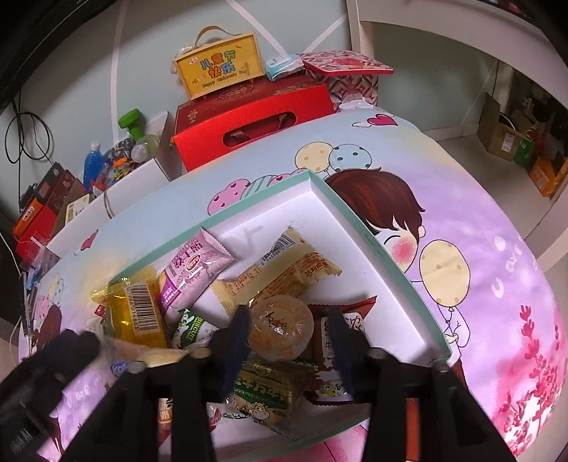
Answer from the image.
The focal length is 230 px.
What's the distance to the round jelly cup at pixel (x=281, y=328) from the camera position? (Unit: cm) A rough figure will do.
Approx. 14 centimeters
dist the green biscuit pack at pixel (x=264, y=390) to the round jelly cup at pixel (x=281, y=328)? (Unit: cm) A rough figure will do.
Approx. 5 centimeters
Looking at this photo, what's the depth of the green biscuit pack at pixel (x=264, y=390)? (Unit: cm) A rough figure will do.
Approx. 13 centimeters
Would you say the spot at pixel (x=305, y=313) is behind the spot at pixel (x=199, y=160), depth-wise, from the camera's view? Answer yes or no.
No
